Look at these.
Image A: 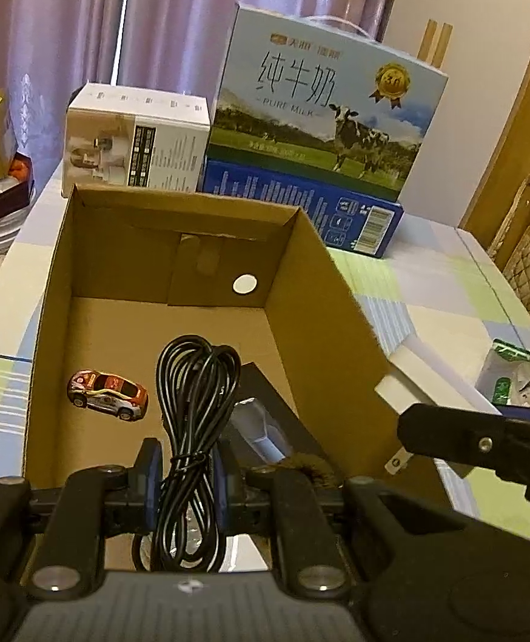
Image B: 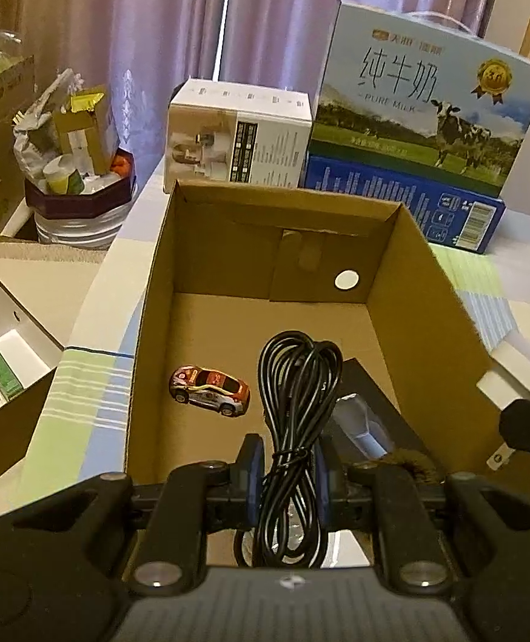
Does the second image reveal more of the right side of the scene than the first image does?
no
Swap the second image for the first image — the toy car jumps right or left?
left
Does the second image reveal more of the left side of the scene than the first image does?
yes
